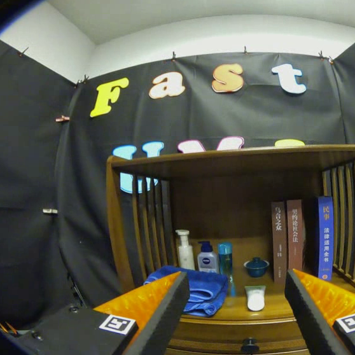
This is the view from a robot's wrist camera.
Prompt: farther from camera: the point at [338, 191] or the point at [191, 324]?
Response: The point at [338, 191].

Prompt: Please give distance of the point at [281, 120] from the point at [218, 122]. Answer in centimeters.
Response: 32.6 centimeters.

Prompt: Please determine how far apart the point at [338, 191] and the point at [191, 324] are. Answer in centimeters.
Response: 55.7 centimeters.

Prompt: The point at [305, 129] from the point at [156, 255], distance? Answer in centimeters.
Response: 95.0 centimeters.

